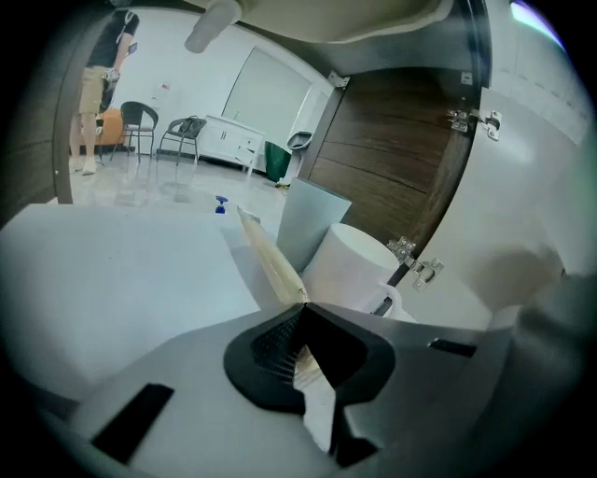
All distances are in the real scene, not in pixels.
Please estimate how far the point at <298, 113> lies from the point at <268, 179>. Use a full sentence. The distance separating the point at <298, 113> and the point at <268, 179> is roughly 6.0 feet.
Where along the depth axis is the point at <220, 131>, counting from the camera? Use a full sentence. The distance between the lens and the point at <220, 131> is 5.5 feet.
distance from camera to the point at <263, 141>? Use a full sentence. Relative to the camera, the point at <263, 141> sits at a depth of 8.7 feet.
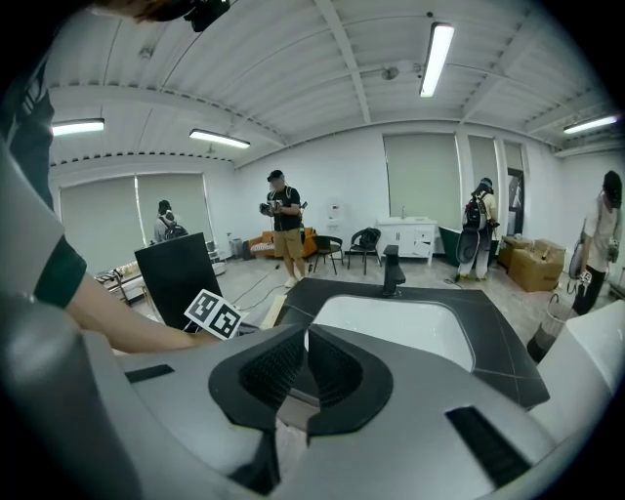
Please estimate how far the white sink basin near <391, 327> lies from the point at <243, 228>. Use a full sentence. The distance separating the white sink basin near <391, 327> and the point at <243, 228> is roughly 15.1 feet.
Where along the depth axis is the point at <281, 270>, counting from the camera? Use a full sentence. The distance between the lens and the point at <281, 270> is 9.4 feet.
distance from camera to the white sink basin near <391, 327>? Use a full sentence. Relative to the camera, the white sink basin near <391, 327> sits at a depth of 1.4 feet.
